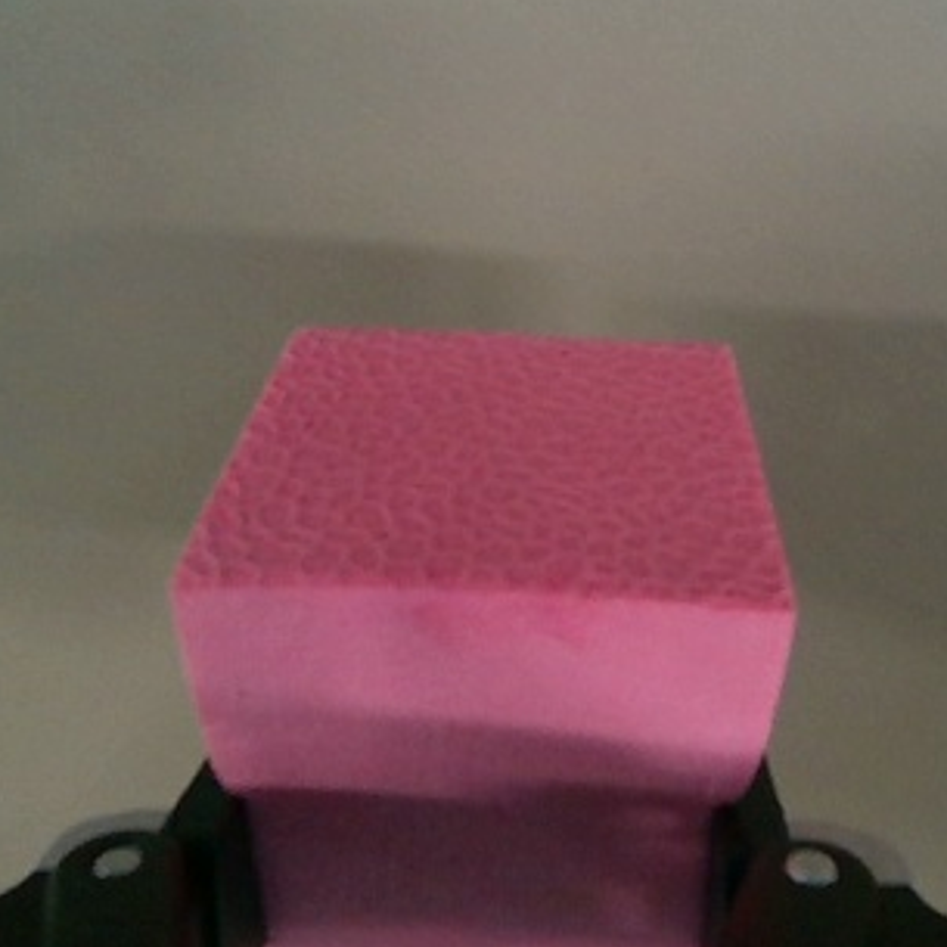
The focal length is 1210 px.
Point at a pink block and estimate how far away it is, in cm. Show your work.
Pixel: (489, 616)
Endpoints: (184, 654), (780, 682)
Size in pixels = √((780 − 184)² + (682 − 654)²) = 597 px
True size ≈ 6.1 cm
Depth = focal length × true size ÷ size in pixels = 1210 × 6.1 ÷ 597 = 12.4 cm
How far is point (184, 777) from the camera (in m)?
0.314
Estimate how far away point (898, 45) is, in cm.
23.6
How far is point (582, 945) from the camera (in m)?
0.141
